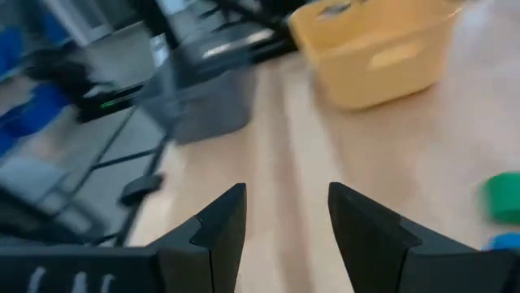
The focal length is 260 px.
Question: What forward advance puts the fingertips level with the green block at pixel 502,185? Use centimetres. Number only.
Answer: 5.5

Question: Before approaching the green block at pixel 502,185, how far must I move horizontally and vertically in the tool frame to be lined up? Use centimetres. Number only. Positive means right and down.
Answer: [14.7, 2.7]

